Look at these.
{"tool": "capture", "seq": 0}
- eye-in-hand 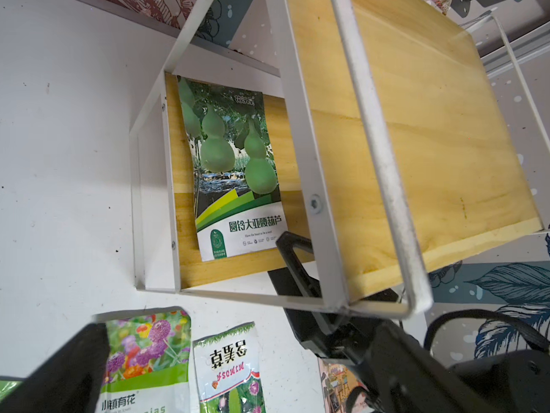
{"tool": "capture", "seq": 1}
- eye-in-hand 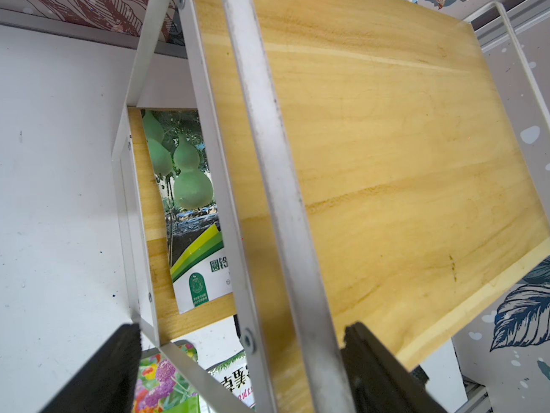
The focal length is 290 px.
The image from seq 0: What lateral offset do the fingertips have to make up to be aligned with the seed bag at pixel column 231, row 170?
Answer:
Left by 0.011 metres.
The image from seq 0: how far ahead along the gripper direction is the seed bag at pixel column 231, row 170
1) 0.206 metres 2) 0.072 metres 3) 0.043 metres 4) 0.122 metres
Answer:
1
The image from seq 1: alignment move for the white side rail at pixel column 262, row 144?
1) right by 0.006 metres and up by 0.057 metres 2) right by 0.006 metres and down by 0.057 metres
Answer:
1
